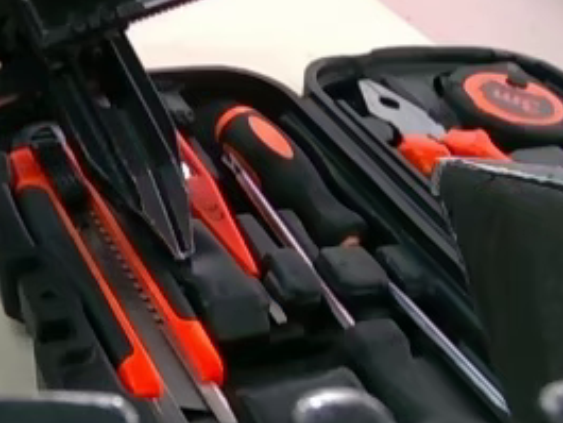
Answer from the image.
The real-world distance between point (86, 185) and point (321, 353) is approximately 9 cm.
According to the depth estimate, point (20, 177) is 26 cm from the camera.
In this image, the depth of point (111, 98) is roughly 26 cm.
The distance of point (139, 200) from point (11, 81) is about 6 cm.
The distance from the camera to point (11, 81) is 26 cm.
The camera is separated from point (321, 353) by 25 cm.
